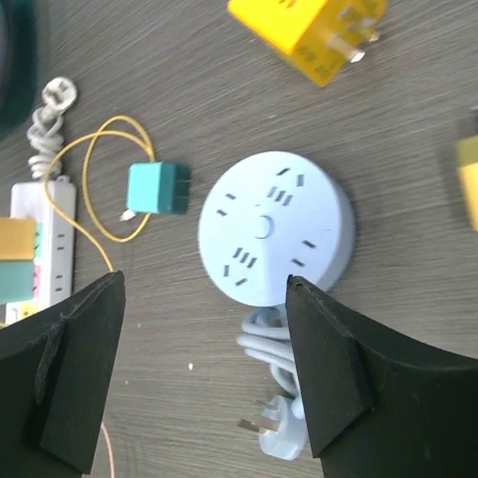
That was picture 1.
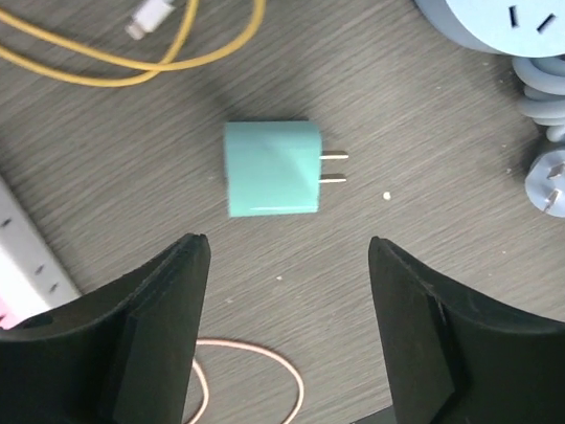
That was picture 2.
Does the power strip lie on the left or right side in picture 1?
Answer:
left
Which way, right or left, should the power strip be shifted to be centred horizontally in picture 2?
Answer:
right
